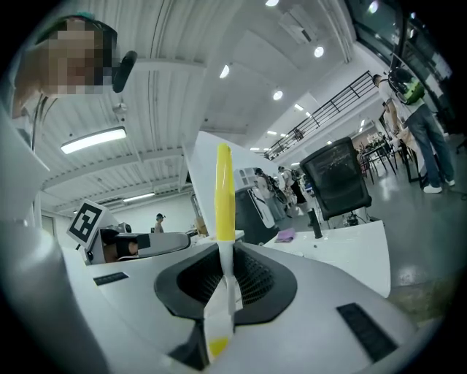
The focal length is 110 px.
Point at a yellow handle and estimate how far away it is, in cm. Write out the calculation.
Location: (224, 199)
Endpoints: (215, 191), (234, 191)
Size in pixels = 234 - 215 = 19 px
Physical size: about 1.6 cm
Depth = focal length * physical size / size in pixels = 110 * 1.6 / 19 = 9.3 cm
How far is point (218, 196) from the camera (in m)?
0.09
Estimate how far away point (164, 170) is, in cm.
316.4
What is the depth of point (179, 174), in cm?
350.1
